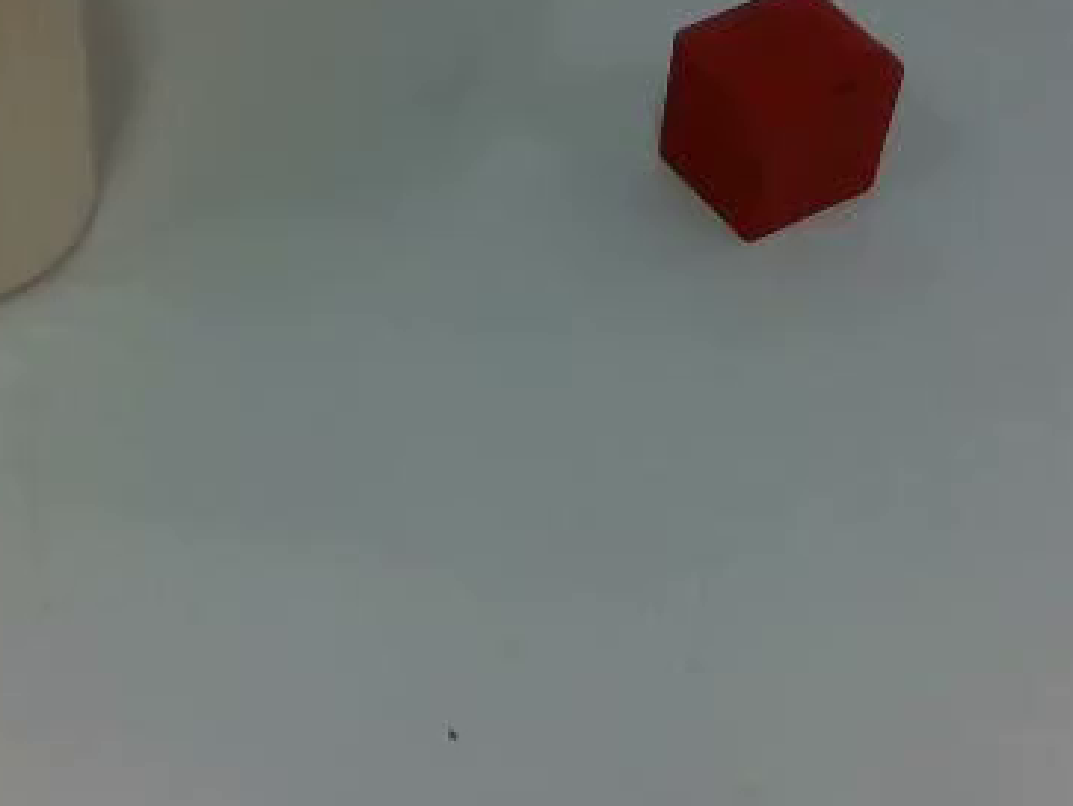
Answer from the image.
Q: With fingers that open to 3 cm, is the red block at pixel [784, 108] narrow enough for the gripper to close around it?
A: no
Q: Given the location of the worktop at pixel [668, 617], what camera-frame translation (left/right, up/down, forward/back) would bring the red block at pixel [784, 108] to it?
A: left by 4.2 cm; down by 14.7 cm; back by 6.1 cm
